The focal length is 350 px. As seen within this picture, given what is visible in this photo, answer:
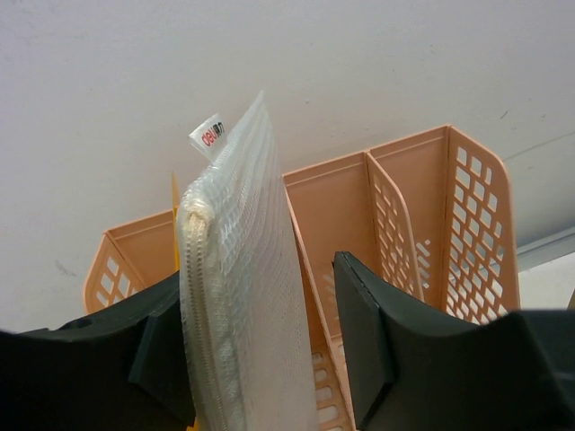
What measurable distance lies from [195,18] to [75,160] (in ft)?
0.575

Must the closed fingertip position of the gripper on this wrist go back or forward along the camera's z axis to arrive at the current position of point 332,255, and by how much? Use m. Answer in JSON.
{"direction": "forward", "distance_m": 0.223}

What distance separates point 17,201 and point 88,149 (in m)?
0.092

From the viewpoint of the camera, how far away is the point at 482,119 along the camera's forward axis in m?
0.418

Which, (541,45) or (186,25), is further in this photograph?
(541,45)

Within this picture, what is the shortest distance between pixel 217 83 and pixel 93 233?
21.0 cm

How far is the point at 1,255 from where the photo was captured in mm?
368

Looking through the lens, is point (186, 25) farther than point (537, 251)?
No

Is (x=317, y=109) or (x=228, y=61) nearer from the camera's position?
(x=228, y=61)

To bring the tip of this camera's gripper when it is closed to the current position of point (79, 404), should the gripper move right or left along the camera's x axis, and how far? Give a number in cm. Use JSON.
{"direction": "left", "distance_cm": 2.9}

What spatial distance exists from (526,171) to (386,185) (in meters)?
0.312

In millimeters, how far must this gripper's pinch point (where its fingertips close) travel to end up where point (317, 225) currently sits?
200

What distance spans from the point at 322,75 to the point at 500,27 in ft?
0.652

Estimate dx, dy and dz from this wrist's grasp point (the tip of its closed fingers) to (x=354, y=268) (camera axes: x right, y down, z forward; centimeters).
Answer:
(2.7, 0.0, -3.2)

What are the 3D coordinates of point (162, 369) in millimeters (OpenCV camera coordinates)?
(-31, 36, 85)

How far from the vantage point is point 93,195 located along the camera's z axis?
0.358 m

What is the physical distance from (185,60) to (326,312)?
302 millimetres

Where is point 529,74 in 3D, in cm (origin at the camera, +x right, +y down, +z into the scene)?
(27.7, -16.8, 40.1)

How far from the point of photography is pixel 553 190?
0.507 m

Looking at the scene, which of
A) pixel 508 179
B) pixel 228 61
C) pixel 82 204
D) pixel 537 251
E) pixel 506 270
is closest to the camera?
pixel 508 179

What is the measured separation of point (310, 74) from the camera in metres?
0.344

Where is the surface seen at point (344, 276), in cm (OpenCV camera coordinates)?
(1.9, 2.0, 12.6)

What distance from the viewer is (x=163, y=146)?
348mm

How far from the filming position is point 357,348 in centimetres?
10.3

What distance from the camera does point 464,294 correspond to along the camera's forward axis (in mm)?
381

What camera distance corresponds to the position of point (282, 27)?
31.7 cm

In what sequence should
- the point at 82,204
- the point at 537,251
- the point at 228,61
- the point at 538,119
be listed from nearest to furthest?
the point at 228,61 < the point at 82,204 < the point at 538,119 < the point at 537,251
